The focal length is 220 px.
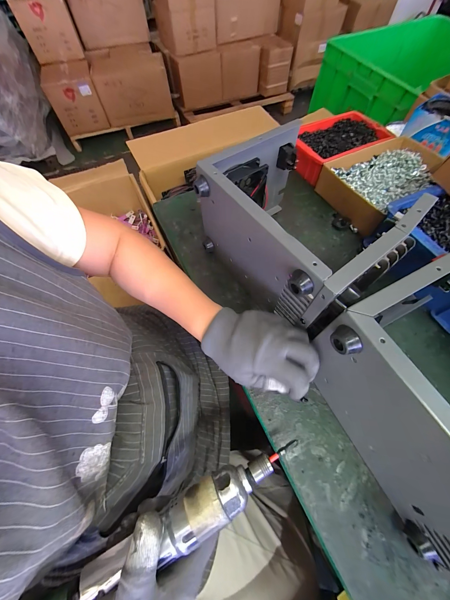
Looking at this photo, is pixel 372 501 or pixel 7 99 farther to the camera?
pixel 7 99

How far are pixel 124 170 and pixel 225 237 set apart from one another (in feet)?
2.170

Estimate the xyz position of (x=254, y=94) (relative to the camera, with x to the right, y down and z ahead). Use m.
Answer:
(0.285, -1.947, 2.110)

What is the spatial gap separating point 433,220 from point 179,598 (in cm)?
52.7

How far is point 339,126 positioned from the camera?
19.74 inches

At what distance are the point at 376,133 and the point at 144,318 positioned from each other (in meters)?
0.632

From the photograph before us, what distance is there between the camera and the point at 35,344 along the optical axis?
0.549 feet

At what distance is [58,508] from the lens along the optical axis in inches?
6.19

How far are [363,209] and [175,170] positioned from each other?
2.125 ft

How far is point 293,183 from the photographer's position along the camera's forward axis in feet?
1.606

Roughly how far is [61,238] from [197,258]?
0.210 meters

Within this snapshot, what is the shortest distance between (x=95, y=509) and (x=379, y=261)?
0.360m

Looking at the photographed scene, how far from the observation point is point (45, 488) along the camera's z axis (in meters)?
0.154

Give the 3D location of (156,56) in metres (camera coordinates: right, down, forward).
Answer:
(-0.517, -1.839, 1.685)

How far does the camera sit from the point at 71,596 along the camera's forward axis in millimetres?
186

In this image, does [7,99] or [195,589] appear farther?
[7,99]

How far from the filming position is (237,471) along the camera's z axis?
0.217 meters

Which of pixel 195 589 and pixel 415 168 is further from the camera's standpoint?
pixel 415 168

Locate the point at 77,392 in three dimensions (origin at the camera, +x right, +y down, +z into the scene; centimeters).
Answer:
(-12.7, 8.0, 19.3)

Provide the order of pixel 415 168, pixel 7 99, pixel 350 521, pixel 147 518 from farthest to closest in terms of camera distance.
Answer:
pixel 7 99 → pixel 415 168 → pixel 350 521 → pixel 147 518

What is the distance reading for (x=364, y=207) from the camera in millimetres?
384

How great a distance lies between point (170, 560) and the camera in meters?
0.188

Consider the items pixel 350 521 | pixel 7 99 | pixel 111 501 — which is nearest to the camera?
pixel 350 521
